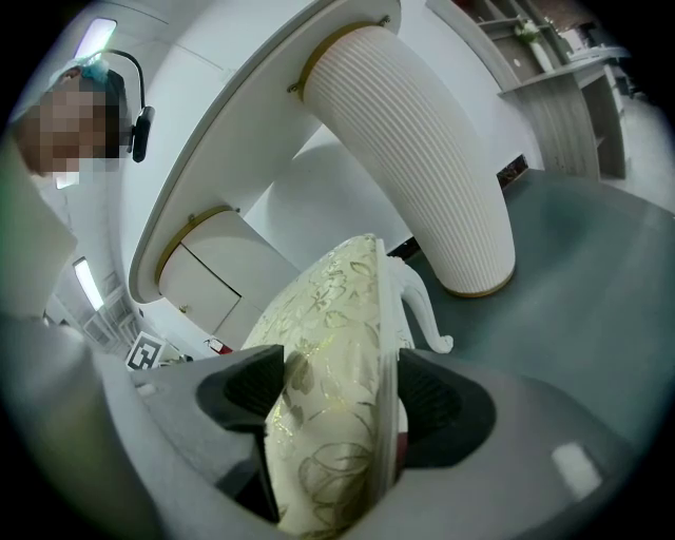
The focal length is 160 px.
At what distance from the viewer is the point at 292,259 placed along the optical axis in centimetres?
89.0

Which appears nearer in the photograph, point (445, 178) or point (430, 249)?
point (445, 178)

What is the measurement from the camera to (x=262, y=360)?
0.064 metres

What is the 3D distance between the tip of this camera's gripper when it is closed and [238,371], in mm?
66

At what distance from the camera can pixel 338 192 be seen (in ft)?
2.251

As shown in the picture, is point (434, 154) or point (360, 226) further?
point (360, 226)

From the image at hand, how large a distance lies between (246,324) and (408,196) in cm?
53.5

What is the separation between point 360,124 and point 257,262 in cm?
43.8

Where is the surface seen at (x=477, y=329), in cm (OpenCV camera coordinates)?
(41.2, 18.0, 36.3)

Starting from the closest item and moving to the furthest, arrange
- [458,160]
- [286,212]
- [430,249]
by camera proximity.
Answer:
[458,160] < [430,249] < [286,212]

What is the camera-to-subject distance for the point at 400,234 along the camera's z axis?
2.510 ft

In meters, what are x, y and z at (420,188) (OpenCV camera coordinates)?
(0.172, -0.166, 0.288)

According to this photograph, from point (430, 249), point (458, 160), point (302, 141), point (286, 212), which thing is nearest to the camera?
point (458, 160)

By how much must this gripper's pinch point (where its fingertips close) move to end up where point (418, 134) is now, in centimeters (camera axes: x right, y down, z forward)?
(14.9, -28.9, 10.7)

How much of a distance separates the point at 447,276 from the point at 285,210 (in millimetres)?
745

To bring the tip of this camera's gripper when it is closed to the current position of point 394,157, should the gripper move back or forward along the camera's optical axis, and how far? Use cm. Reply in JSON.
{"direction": "forward", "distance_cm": 15.8}

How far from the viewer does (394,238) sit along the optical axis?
779 millimetres

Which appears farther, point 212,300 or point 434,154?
point 212,300

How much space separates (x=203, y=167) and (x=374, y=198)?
2.122 ft

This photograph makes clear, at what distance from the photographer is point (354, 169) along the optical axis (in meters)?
0.628

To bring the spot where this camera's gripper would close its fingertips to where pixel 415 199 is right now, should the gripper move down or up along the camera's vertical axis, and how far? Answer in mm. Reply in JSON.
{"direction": "up", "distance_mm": 206}

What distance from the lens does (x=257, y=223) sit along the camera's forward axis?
78.5 centimetres

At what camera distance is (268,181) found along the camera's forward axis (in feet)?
2.081

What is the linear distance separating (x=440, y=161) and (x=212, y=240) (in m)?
0.565

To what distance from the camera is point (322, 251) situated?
0.848m

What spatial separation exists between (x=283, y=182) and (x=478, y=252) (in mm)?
790

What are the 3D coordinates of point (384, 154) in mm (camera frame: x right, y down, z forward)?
(94, -228, 272)
